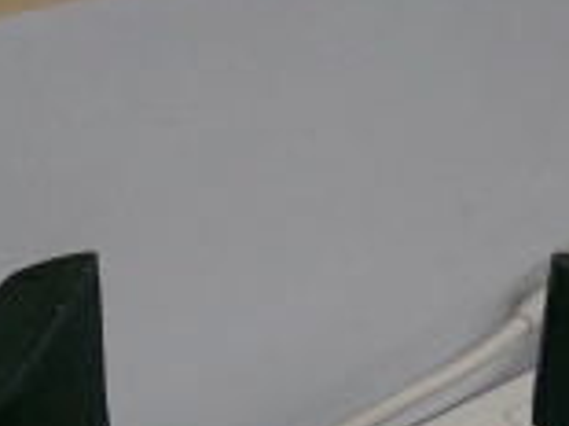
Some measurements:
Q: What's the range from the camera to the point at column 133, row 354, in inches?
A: It's about 11.1 inches away.
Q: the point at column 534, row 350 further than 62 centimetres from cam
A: No
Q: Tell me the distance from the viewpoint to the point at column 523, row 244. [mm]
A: Close to 336 millimetres.
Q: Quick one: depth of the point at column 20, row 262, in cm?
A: Its depth is about 30.7 centimetres.
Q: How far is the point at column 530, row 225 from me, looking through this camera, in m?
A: Somewhere near 0.344 metres.
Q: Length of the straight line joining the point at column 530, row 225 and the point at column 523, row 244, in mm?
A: Around 12 millimetres, point to point.
